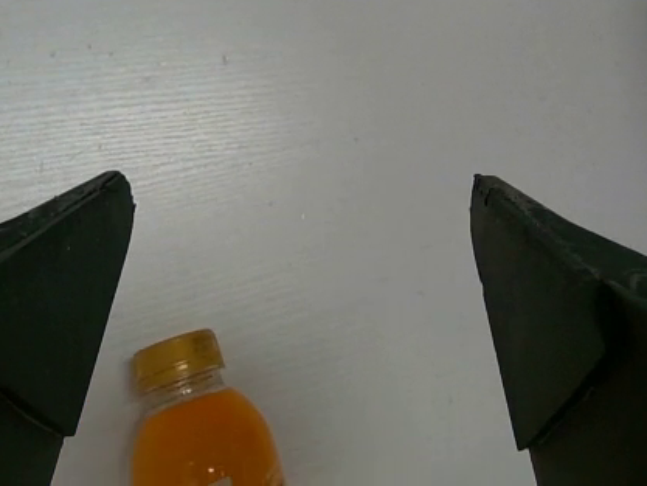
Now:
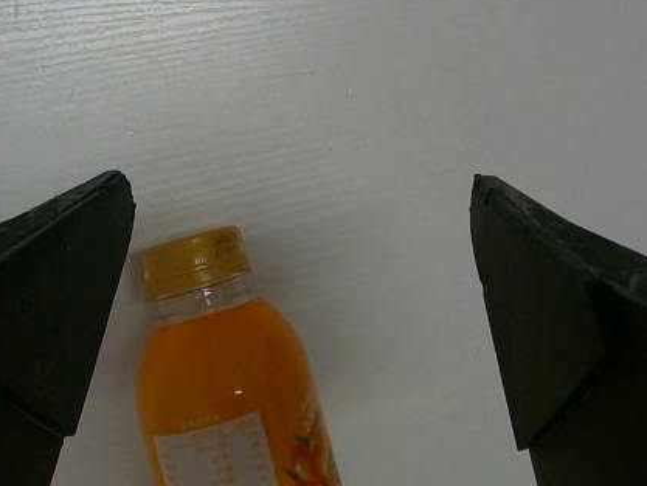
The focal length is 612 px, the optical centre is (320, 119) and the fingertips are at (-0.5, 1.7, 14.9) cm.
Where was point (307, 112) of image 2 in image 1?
[269, 235]
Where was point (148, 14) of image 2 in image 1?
[141, 165]
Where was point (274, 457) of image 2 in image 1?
out of view
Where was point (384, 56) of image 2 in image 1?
[329, 187]
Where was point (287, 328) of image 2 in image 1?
[255, 412]
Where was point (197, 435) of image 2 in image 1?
out of view
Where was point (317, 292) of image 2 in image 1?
[284, 388]
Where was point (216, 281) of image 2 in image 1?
[194, 373]
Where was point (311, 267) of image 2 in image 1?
[277, 366]
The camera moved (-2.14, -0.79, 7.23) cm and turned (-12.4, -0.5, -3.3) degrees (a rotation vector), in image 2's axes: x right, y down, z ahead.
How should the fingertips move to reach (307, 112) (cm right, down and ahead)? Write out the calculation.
Match in image 1: (269, 235)
Lens distortion: small
With the camera's turn undone = (269, 235) rotated by (12.4, 0.5, 3.3) degrees = (272, 98)
Parallax in x = 272 - 307 = -35 px
Pixels from centre = 272 - 320 = -48 px
Depth = (focal length · move right - pixels from centre · move ahead) / parallax = (612 · (-2.14) - (-48) · 7.23) / (-35) = (-1309.68 - (-347.04)) / (-35) = -962.64 / (-35) = 27.5 cm
Right of the camera = (x - centre x) · depth / focal length = (307 - 320) · 27.5 / 612 = -0.6 cm
Down from the camera = (y - centre y) · depth / focal length = (112 - 119) · 27.5 / 612 = -0.3 cm
Offset = (right, down, depth) - fingertips = (-0.6, -0.3, 27.5) - (-0.5, 1.7, 14.9) = (-0.1, -2.0, 12.6) cm
Between the fingers? no
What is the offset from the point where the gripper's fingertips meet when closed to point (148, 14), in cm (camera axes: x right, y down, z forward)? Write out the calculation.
Match in image 1: (141, 165)
Lens distortion: small
With the camera's turn undone = (141, 165) rotated by (12.4, 0.5, 3.3) degrees = (147, 22)
Parallax in y = 22 - 14 = 8 px, too small to triangulate
Depth by eye ≈ 24.4 cm
Right of the camera = (x - centre x) · depth / focal length = (148 - 320) · 24.4 / 612 = -6.9 cm
Down from the camera = (y - centre y) · depth / focal length = (14 - 119) · 24.4 / 612 = -4.2 cm
Offset = (right, down, depth) - fingertips = (-6.9, -4.2, 24.4) - (-0.5, 1.7, 14.9) = (-6.4, -5.9, 9.5) cm
Between the fingers? no
